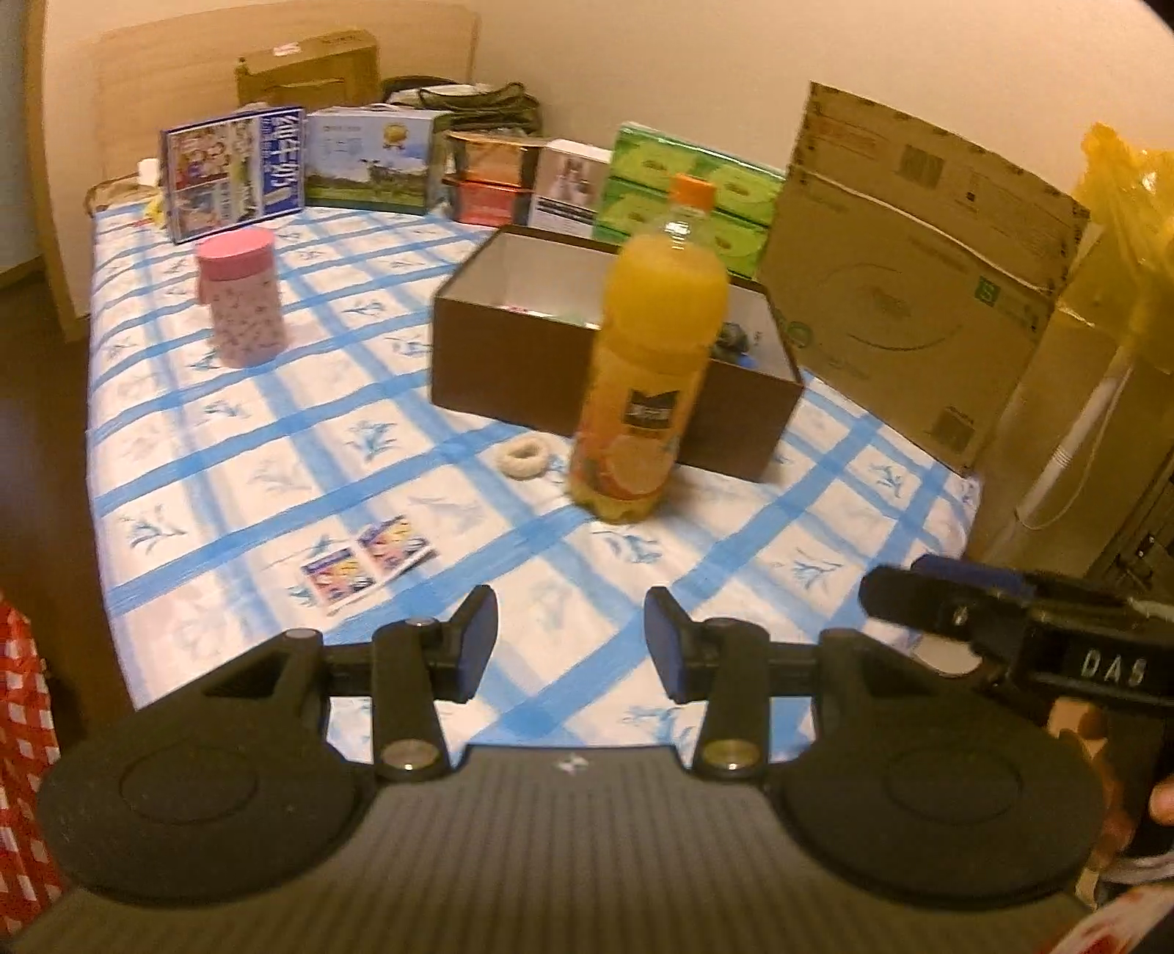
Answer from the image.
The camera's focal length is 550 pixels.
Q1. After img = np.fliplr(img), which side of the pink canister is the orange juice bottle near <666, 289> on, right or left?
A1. Left.

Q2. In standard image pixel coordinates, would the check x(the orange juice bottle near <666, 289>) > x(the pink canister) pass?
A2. Yes.

